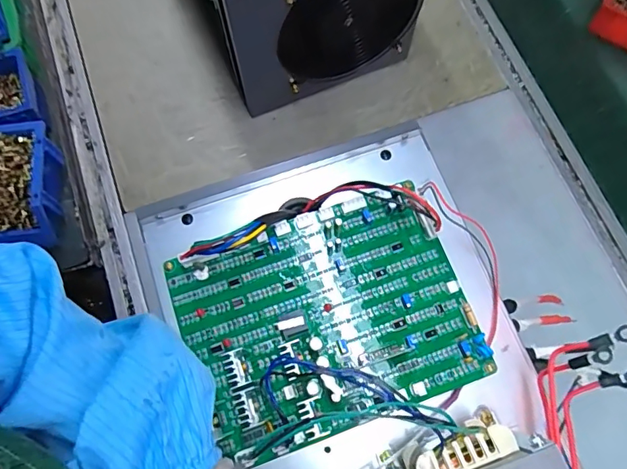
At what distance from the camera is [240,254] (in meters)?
0.38

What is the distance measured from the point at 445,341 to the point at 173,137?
1.671ft

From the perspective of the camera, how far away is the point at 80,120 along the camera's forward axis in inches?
28.08

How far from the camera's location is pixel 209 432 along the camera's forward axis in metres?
0.30

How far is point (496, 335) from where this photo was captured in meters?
0.38

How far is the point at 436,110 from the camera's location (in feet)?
2.35

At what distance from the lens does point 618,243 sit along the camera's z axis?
25.94 inches

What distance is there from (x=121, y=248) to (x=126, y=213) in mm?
48

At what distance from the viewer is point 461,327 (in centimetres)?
35.9

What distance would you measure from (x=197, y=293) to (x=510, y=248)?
0.47 meters

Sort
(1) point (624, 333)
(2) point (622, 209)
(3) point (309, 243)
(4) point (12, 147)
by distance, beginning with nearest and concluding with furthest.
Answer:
(1) point (624, 333), (3) point (309, 243), (4) point (12, 147), (2) point (622, 209)

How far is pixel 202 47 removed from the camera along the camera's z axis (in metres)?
0.74

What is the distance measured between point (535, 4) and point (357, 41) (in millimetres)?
341

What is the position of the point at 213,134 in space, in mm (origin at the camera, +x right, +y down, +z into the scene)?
(-147, -147, 708)

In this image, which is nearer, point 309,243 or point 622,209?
point 309,243

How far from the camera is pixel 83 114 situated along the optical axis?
0.72 m

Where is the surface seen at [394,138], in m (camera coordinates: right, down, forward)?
(0.071, -0.085, 0.424)

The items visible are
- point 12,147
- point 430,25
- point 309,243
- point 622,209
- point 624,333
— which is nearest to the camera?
point 624,333

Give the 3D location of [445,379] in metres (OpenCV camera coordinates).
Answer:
(0.096, 0.105, 0.349)

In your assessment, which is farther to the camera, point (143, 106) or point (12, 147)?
point (143, 106)

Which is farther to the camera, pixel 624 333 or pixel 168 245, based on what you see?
pixel 168 245

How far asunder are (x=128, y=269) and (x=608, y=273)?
64.3 centimetres

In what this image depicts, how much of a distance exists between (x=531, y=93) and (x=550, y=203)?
0.18 meters
